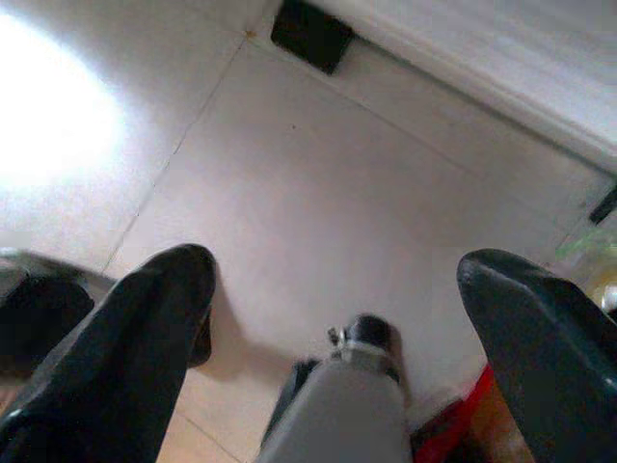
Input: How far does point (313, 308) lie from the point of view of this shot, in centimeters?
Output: around 60.4 cm
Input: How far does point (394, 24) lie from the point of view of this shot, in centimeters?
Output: around 50.1 cm
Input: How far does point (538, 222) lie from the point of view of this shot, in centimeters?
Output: around 53.7 cm
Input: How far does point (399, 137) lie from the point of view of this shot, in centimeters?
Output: around 57.3 cm
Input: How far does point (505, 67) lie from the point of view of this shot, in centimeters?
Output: around 47.0 cm
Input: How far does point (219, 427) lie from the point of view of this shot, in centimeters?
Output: around 63.8 cm
